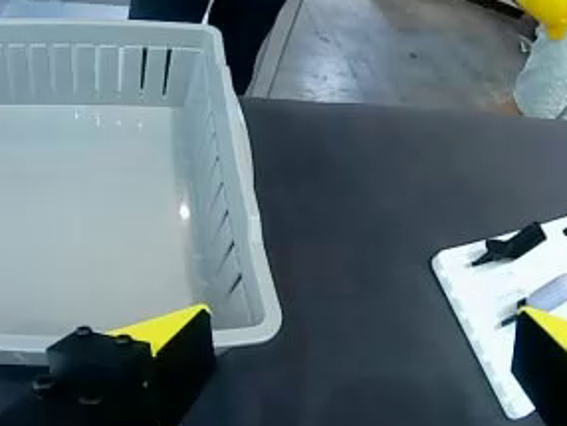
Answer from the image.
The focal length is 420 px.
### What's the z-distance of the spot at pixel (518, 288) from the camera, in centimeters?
32.3 centimeters.

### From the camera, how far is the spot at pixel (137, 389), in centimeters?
7.5 centimeters.

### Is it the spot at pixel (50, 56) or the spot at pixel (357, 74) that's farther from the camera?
The spot at pixel (357, 74).

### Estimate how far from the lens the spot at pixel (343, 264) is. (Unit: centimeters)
29.6 centimeters.

